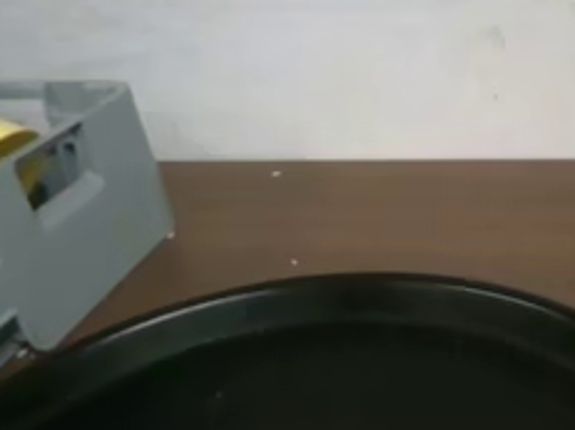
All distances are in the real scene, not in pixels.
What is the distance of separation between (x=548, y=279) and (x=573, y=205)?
0.099 m

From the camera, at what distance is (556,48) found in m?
0.557

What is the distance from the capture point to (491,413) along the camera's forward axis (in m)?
0.351

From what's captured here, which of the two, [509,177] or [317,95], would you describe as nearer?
[509,177]

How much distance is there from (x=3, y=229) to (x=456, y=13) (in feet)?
1.073

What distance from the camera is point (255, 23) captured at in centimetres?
62.9

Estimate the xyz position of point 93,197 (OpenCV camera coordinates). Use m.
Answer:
(-0.110, -0.010, 0.513)

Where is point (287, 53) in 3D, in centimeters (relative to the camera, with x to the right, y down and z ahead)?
(0.4, -12.2, 63.2)

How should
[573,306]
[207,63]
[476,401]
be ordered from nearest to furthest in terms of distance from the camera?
[476,401] < [573,306] < [207,63]

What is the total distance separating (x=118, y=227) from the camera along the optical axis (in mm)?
534

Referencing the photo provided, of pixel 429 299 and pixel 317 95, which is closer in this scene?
pixel 429 299

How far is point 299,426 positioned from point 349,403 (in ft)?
0.083

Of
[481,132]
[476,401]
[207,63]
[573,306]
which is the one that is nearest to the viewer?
[476,401]

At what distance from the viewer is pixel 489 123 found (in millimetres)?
600

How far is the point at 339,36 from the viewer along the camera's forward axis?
61.1 centimetres

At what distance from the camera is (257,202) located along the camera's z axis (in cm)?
60.9

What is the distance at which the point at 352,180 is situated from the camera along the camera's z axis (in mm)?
615

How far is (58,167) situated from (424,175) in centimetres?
25.4

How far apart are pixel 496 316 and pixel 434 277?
0.043 m

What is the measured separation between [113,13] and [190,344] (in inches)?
12.73

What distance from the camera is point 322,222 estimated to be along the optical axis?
56.3 cm

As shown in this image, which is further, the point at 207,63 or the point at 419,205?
the point at 207,63

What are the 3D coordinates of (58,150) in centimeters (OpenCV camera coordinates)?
(-12.4, -3.6, 49.5)
